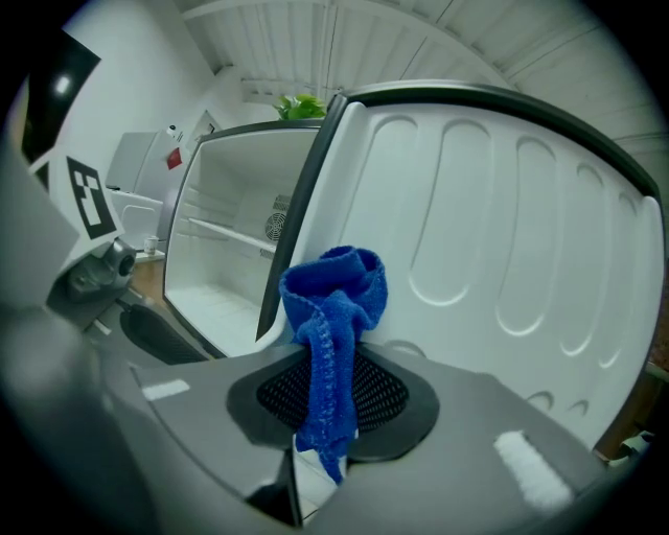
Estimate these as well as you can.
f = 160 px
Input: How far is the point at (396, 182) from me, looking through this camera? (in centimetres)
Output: 11.1
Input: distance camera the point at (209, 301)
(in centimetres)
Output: 36.8
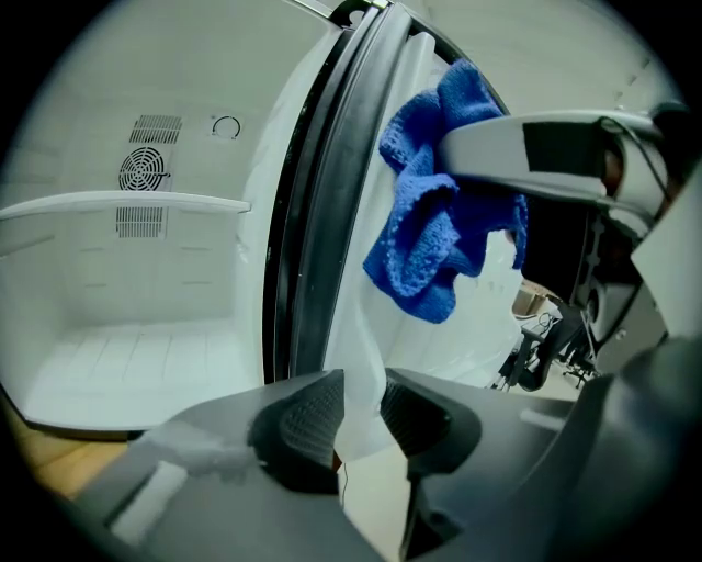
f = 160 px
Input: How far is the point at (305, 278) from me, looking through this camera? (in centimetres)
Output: 8.9
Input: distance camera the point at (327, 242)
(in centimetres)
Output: 8.4
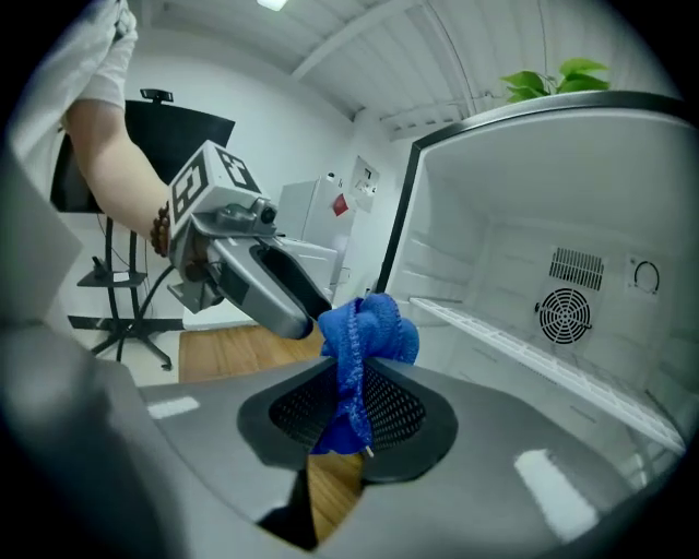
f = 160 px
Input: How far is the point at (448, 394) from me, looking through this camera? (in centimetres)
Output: 5.6
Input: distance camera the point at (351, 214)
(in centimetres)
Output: 147.4
